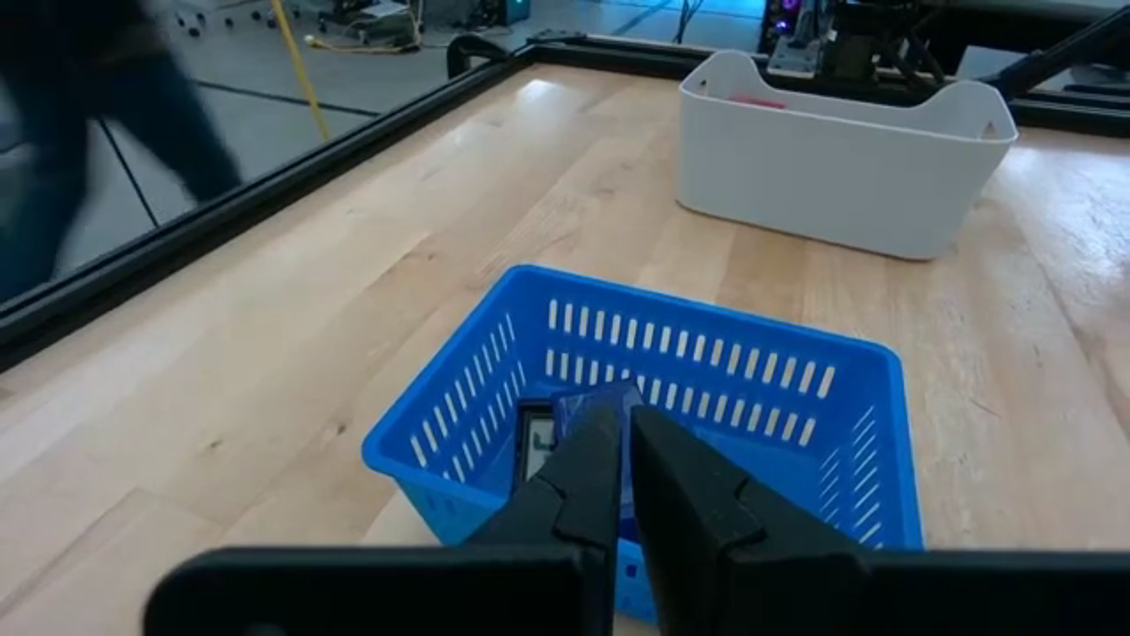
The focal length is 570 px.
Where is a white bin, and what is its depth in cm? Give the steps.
Position in the image: (837, 170)
Opposite edges: (683, 137), (989, 176)
Size in the image = √((989 - 683)² + (176 - 137)²) = 308 px
Physical size ≈ 17.6 cm
Distance = focal length × physical size / size in the image = 570 × 17.6 / 308 = 32.6 cm
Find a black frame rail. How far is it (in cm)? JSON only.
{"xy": [57, 308], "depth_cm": 29.8}
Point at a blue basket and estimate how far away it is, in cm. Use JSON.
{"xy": [783, 391], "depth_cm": 23.4}
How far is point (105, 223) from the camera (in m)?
1.93
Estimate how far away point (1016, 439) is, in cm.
25.8
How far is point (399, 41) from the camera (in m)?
3.56
